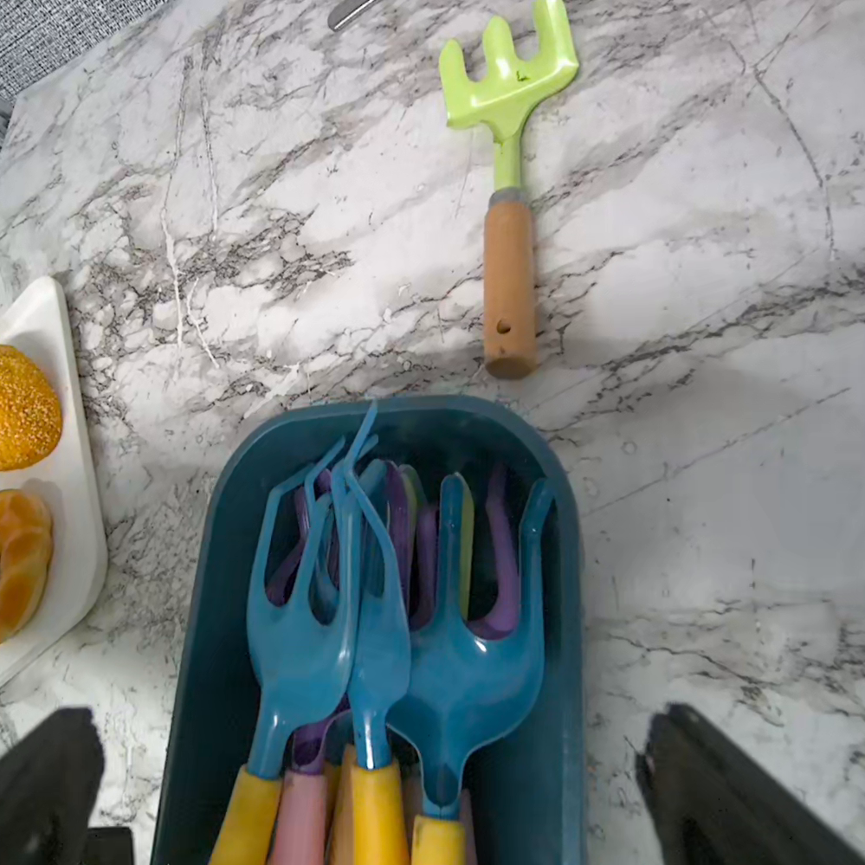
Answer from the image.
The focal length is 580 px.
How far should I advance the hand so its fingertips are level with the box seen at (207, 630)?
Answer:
around 5.1 inches
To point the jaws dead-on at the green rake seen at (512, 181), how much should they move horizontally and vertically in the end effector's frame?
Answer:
2.7 inches to the right / 2.2 inches up
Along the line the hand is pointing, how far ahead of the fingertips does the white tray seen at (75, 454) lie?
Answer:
around 12.9 inches
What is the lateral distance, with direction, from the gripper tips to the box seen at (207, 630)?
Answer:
2.9 inches to the left
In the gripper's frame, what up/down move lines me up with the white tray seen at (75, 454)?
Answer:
5.4 inches down
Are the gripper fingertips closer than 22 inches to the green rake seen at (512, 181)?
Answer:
yes
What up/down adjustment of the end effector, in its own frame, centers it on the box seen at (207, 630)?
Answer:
4.2 inches down
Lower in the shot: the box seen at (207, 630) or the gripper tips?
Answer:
the gripper tips
